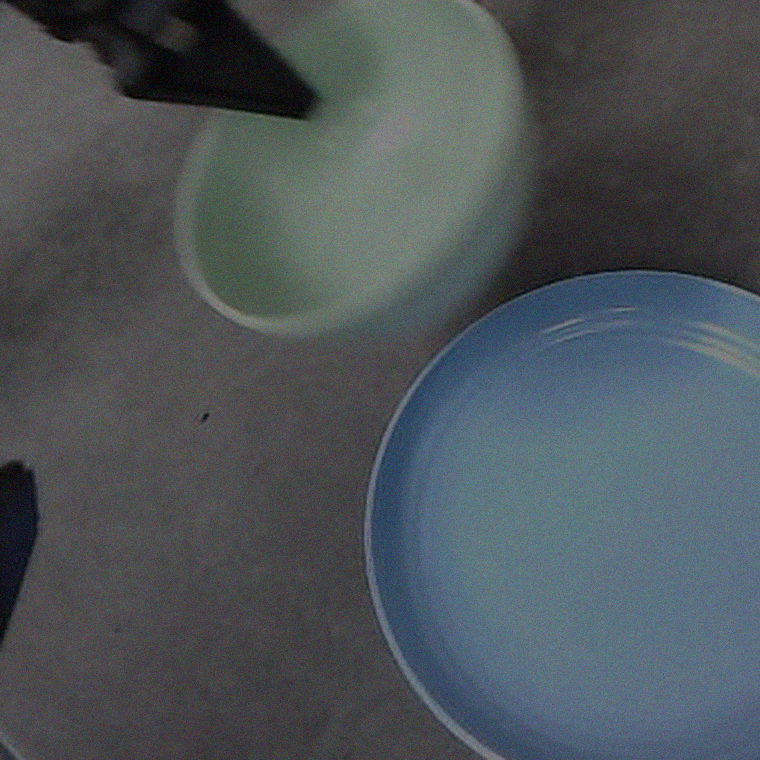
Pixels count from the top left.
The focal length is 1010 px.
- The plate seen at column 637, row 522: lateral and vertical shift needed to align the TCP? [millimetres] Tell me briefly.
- Shift 88 millimeters right and 166 millimeters down.
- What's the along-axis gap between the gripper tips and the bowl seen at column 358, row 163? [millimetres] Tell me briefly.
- Looks like 310 millimeters.
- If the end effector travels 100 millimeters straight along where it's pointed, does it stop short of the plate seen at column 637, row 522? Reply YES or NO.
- YES
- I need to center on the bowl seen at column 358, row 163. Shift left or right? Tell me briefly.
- It's left for the bowl seen at column 358, row 163.
